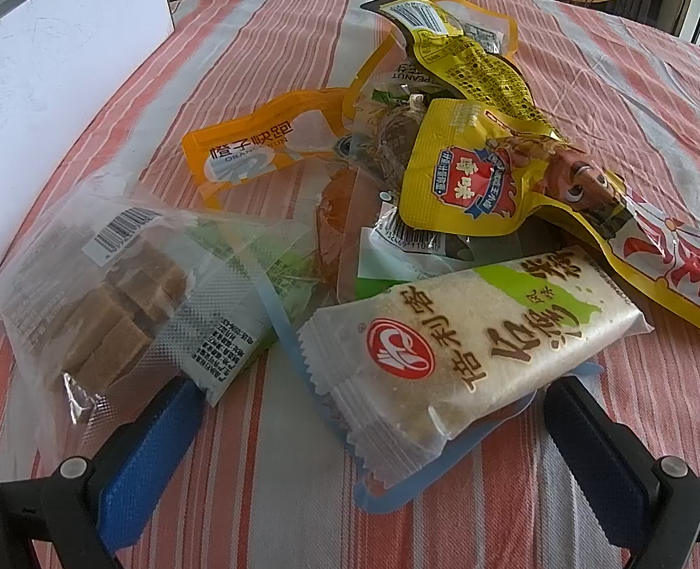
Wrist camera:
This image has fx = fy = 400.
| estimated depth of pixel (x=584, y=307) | 10 cm |
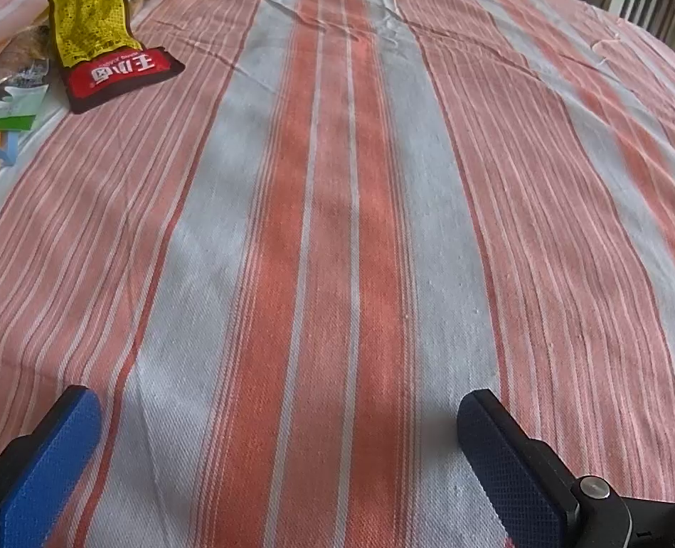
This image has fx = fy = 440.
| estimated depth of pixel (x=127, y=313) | 11 cm |
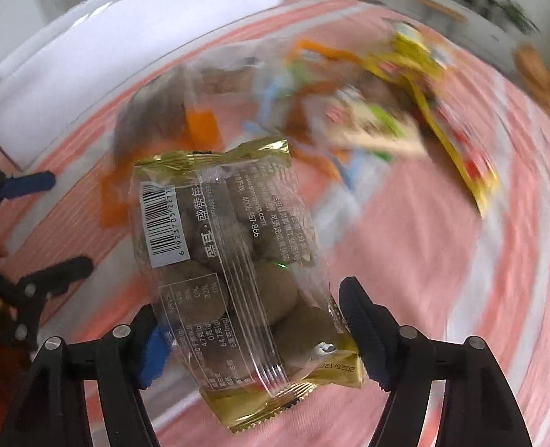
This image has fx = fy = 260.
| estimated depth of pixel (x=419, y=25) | 29 cm |
